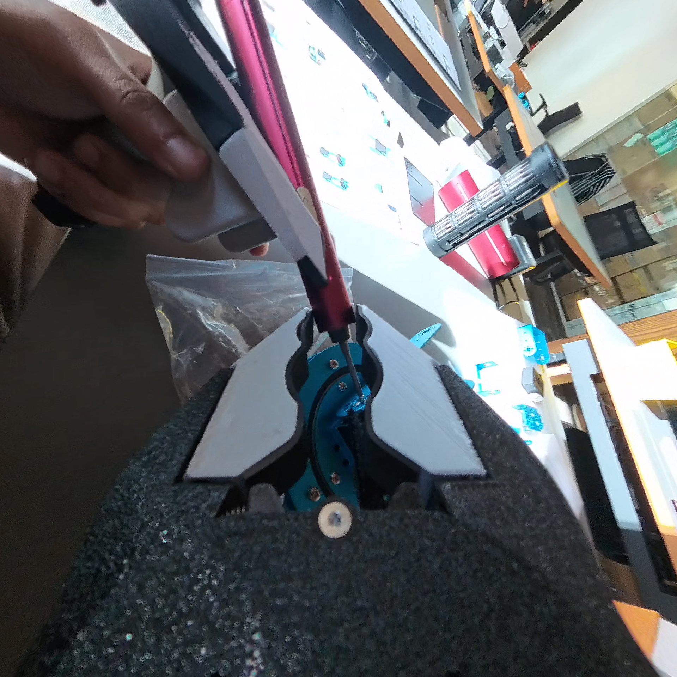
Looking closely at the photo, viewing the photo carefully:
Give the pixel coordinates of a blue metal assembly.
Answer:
[329,414]

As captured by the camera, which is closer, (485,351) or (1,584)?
(1,584)

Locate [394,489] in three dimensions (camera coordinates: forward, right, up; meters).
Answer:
(0.074, 0.014, -0.039)

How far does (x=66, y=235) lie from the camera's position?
17.9 cm

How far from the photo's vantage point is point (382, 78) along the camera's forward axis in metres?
0.900

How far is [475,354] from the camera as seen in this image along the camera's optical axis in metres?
0.440

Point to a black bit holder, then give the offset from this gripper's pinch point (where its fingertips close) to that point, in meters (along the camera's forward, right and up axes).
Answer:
(494, 208), offset (0.234, 0.214, 0.161)

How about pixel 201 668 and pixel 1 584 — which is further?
pixel 1 584

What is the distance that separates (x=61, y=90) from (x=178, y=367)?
143 millimetres

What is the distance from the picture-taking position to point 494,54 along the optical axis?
2060mm

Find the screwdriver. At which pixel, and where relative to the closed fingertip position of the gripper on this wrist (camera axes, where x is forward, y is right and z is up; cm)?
(271,121), offset (-2.5, -2.9, 8.2)

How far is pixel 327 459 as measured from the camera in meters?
0.152

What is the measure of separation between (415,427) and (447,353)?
346 mm

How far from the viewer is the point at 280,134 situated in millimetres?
128

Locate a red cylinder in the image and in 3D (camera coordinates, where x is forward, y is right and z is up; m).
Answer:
(498,252), at (0.526, 0.296, 0.158)

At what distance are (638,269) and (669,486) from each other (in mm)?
3614

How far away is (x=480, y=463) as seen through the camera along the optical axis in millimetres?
65

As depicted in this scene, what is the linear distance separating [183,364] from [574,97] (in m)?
6.669

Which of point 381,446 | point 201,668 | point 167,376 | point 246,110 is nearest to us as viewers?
point 201,668

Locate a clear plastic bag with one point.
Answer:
(219,311)

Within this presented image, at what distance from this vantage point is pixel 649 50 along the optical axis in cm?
370.1

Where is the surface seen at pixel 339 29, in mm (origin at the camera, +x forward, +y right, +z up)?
(781, 1, 849)
